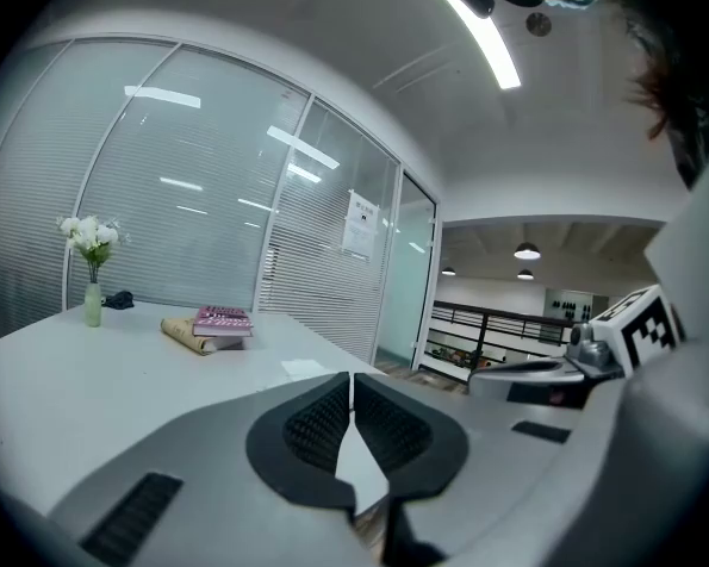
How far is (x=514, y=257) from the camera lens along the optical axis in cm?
294.0

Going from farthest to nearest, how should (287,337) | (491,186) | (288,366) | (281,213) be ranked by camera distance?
(491,186), (281,213), (287,337), (288,366)

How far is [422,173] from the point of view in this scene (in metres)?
2.03

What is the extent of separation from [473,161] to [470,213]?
94.3 centimetres

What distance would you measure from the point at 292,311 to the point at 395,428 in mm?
1116

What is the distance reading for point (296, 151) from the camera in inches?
39.39

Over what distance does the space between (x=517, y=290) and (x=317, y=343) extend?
3.97 metres

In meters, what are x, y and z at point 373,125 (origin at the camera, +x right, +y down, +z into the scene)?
(0.194, -1.575, 1.452)

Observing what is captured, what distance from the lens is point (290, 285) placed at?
3.529 feet

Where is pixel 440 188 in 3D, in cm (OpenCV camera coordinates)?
(129.1, -142.8, 238.5)

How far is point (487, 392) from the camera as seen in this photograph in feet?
0.41

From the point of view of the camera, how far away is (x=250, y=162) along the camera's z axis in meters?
0.83

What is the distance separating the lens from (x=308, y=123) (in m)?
1.02

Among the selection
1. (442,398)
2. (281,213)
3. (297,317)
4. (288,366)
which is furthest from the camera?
(297,317)

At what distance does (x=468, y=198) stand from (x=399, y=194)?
1326 mm

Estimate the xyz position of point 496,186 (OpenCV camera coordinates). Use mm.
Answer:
(1962, -1348, 1941)

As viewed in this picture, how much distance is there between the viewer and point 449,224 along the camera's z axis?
2450mm

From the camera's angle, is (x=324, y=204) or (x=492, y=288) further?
(x=492, y=288)

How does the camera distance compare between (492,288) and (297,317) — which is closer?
(297,317)

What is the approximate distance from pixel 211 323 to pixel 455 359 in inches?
116.03

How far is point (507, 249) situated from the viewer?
10.009 ft

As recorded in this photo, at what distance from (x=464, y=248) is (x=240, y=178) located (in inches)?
160.94

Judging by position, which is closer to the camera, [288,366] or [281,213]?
[288,366]
